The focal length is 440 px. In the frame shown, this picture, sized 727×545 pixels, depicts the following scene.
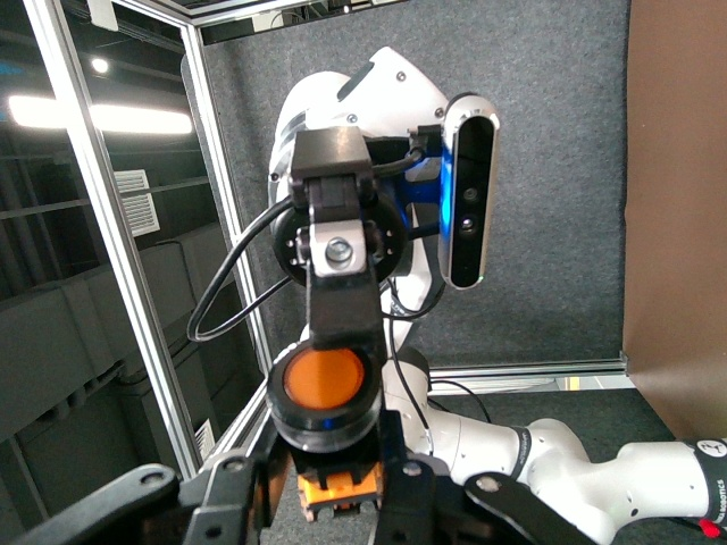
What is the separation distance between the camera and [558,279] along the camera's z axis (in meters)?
1.377

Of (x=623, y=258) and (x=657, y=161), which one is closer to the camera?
(x=657, y=161)

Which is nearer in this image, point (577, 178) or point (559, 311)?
point (577, 178)

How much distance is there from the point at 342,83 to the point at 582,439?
1.211 m

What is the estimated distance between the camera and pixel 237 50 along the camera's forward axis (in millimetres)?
1369

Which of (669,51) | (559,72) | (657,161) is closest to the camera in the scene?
(669,51)

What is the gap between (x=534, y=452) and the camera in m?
0.756

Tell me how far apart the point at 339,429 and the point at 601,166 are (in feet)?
4.490

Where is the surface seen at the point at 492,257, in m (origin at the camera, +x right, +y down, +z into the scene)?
(0.402, -0.056, 1.403)

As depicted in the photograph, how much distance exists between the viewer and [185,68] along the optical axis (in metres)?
1.326

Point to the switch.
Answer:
[329,392]

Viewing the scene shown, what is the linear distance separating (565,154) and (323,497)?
1.336 m

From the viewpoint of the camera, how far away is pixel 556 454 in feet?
2.428

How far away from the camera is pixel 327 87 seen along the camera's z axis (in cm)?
28.3

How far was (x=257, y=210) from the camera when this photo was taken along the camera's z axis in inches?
59.70

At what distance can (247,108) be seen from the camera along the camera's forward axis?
4.652 feet

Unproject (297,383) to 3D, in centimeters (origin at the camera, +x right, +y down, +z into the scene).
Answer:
(-2.0, 3.1, 12.4)

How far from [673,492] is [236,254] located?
757mm
